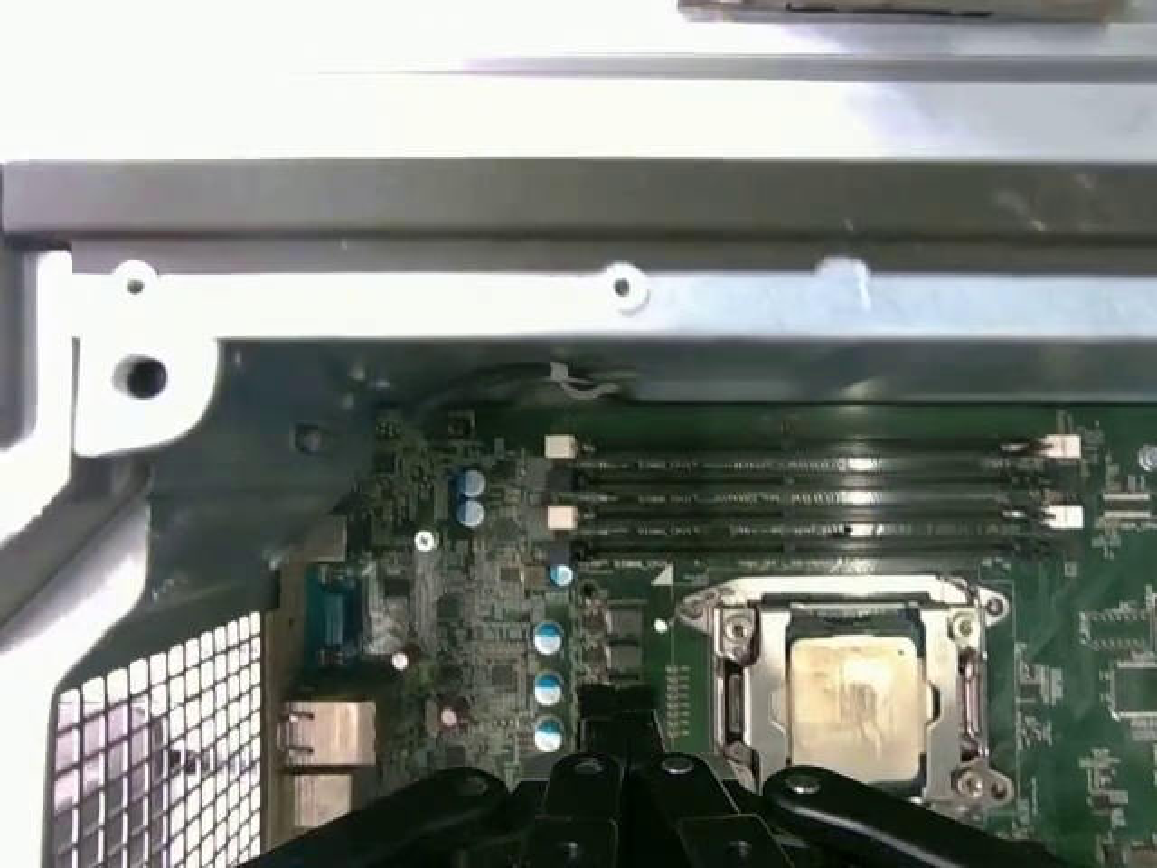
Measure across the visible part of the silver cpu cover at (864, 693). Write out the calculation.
Actual size ~ 8.2 cm
Edges: (713, 693), (984, 693)
Apparent size = 984 - 713 = 271 px
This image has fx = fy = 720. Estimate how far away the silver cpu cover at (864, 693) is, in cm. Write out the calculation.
Distance = focal length * actual size / apparent size = 720 * 8.2 / 271 = 21.8 cm
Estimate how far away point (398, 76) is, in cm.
25.1
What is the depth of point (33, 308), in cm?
7.5
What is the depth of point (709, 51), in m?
0.254
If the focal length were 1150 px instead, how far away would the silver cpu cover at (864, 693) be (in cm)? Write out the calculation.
Distance = focal length * actual size / apparent size = 1150 * 8.2 / 271 = 34.8 cm
